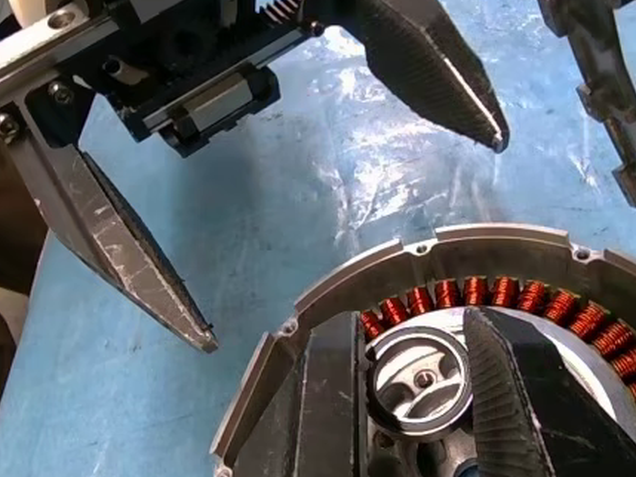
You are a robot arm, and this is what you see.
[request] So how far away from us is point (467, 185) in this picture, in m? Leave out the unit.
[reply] 0.188
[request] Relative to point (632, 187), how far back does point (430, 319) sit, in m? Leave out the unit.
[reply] 0.030
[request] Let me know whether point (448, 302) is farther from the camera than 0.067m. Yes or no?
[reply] yes
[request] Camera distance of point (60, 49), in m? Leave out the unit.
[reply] 0.138
